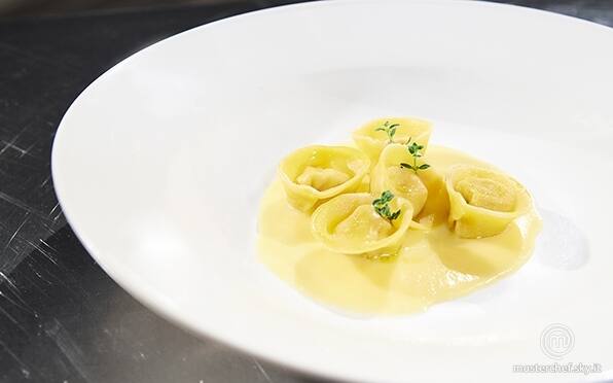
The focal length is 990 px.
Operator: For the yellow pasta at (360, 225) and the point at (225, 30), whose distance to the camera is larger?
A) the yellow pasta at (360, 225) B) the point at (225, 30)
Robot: B) the point at (225, 30)
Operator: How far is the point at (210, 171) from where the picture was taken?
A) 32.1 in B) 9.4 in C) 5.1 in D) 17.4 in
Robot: D) 17.4 in
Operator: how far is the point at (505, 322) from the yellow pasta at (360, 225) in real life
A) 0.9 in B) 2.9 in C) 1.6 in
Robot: B) 2.9 in
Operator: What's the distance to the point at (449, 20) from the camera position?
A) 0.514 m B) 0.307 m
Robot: A) 0.514 m
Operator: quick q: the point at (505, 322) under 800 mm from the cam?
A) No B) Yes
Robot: B) Yes
